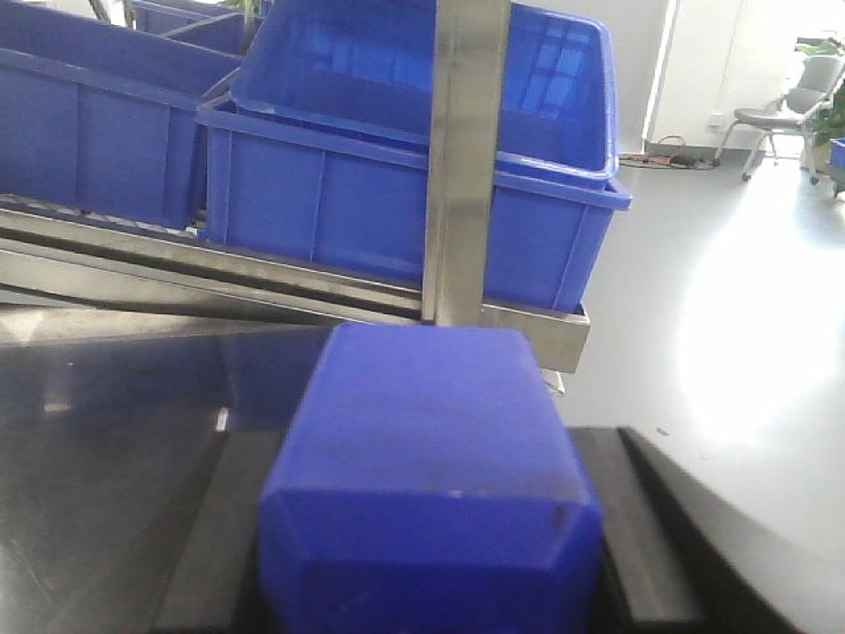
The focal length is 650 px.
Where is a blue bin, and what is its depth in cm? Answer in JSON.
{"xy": [429, 502], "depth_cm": 7.6}
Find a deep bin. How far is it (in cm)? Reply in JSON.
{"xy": [297, 192], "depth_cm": 70.7}
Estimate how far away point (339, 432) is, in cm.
8.8
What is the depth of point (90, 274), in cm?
69.8
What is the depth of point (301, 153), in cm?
69.0
